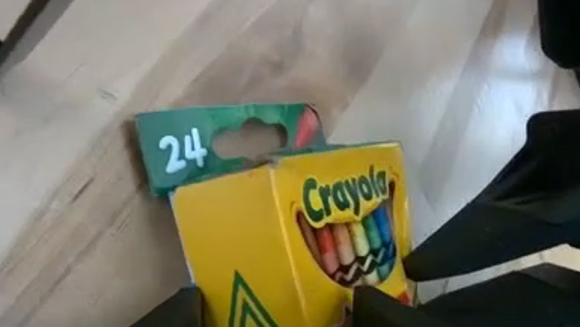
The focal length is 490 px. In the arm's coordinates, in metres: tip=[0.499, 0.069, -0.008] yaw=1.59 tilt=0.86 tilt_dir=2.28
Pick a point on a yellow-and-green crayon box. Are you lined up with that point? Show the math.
Yellow-and-green crayon box: pixel (294, 222)
Going straight down, the gripper lands at: (281, 303)
Error right in the image ≈ -0.013 m (measured parallel to the ground, though from here the point appears right of the landing spot)
Error up in the image ≈ 0.016 m
Image right, in the arm's axes = (cos(yaw), sin(yaw)) = (cos(1.59), sin(1.59)) = (-0.019, 1.000)
Image up, in the arm's axes = (-sin(yaw), cos(yaw)) = (-1.000, -0.019)
Move = error right · image right + error up · image up = -0.013 · (-0.019, 1.000) + 0.016 · (-1.000, -0.019) = (-0.016, -0.013) m
Target = tip + move = (0.499, 0.069) + (-0.016, -0.013) = (0.483, 0.056) m
Distance to move = √((-0.016)² + (-0.013)²) = 0.021 m
Lined up (within 0.02 m)? 0.021 ≥ 0.02, so no
